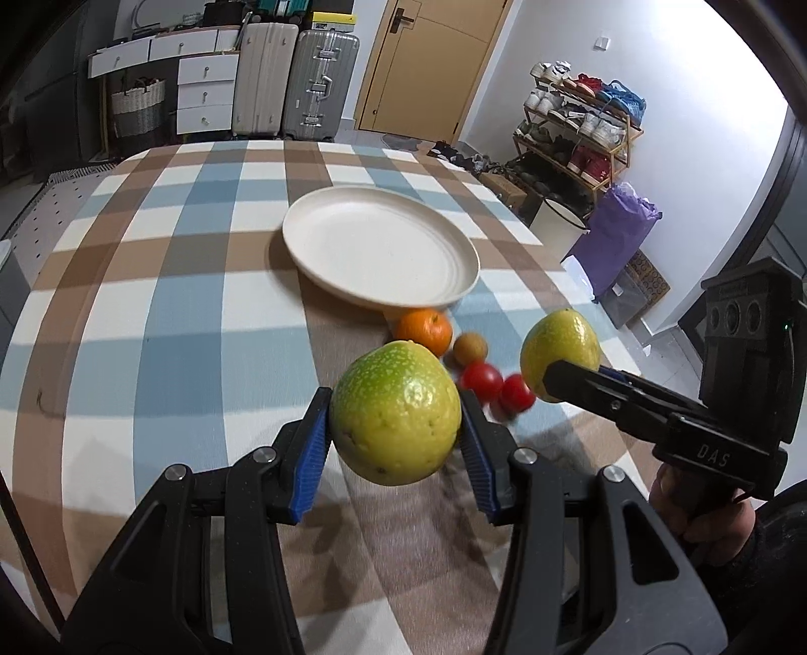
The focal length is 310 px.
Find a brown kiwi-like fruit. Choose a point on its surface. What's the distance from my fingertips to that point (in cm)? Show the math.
Where the fingertips would meet: at (394, 396), depth ≈ 13.1 cm
Brown kiwi-like fruit: at (470, 349), depth ≈ 23.1 cm
Forward = object depth - fingertip depth = 23.1 - 13.1 = 10.0 cm
Right of the fingertips ≈ 5.8 cm
Down from the fingertips ≈ -0.9 cm
Straight-line distance = √(forward² + right² + down²) = √(10.0² + 5.8² + (-0.9)²) = 11.6 cm
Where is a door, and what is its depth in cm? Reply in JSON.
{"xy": [429, 66], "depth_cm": 193.5}
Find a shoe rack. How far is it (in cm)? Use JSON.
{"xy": [580, 131], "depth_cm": 117.1}
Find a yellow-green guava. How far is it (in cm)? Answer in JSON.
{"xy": [396, 411], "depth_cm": 9.3}
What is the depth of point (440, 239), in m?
0.355
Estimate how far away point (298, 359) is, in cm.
21.0
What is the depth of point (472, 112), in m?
2.392
